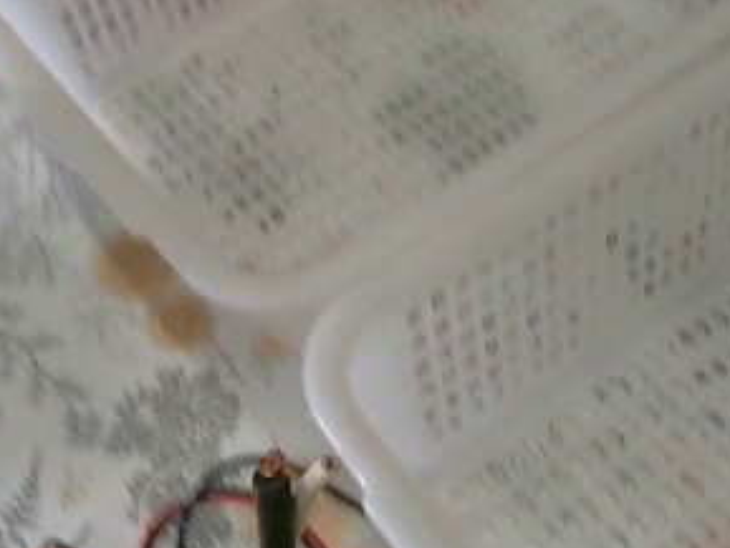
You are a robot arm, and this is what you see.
1. how far away is the spot at pixel 670,420 from the camera in this shot
41.5cm
2. how far away is the spot at pixel 680,357 from the camera in this shot
43.1cm
3. how far away is the spot at pixel 658,135 from the camera in this shot
37.3cm
